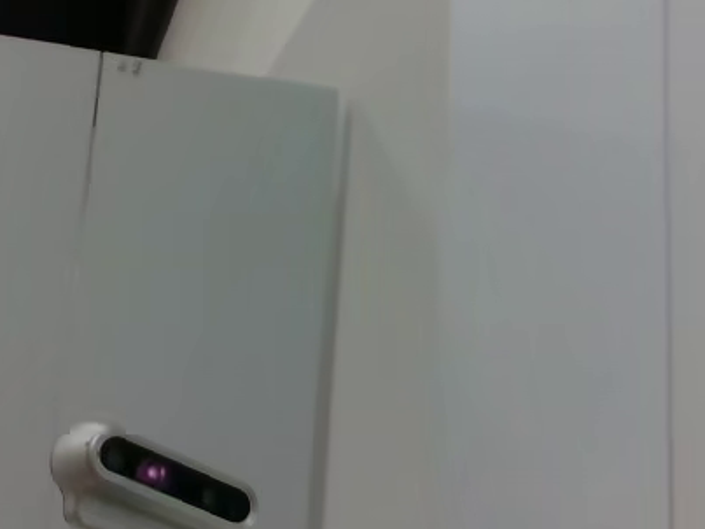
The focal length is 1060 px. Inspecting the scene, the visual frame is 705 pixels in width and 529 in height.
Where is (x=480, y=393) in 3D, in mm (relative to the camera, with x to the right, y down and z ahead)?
(123, 125, 1026)

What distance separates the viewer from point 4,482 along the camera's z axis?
137.4 centimetres

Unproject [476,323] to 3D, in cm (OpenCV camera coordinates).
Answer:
(12.3, 5.8, 105.1)

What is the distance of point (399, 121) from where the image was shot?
1.347 metres

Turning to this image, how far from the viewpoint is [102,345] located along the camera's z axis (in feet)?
4.712

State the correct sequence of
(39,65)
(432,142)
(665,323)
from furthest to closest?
1. (39,65)
2. (432,142)
3. (665,323)

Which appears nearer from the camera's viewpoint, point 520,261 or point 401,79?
point 520,261

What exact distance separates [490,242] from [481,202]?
4.9 centimetres

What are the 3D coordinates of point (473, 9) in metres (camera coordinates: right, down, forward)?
(0.127, -0.269, 1.139)

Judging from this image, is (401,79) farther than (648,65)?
Yes

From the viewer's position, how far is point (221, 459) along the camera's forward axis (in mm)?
1444

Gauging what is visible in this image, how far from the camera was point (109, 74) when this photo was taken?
4.947 ft

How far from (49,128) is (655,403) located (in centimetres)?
99.2

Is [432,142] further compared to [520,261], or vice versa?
[432,142]

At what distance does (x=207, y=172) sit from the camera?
4.969 feet

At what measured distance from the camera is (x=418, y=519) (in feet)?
3.722

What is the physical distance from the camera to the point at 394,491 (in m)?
1.210

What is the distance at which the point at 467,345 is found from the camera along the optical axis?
1062 millimetres

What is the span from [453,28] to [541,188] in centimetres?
29.2

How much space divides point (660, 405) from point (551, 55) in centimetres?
35.4

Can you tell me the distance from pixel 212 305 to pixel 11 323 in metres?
0.273

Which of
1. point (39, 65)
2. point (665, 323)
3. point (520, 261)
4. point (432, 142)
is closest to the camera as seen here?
point (665, 323)

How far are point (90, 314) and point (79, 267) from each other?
6.7 cm
